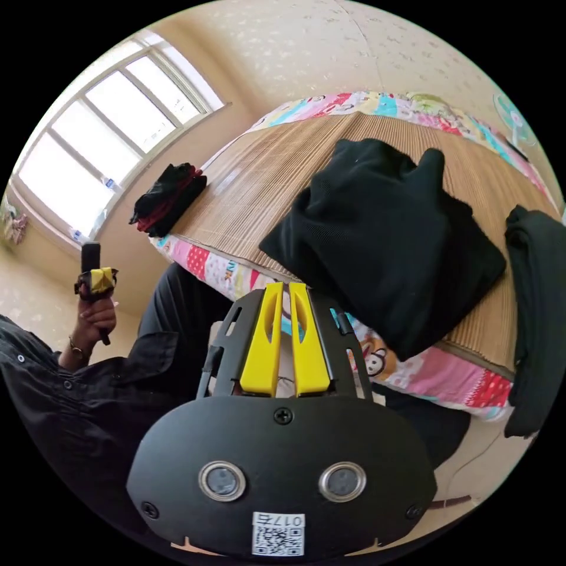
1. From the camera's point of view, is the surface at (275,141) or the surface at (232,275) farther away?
the surface at (275,141)
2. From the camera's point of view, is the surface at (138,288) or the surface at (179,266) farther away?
the surface at (138,288)
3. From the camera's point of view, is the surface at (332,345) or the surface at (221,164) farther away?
the surface at (221,164)
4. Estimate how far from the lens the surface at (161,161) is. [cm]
87.6 cm
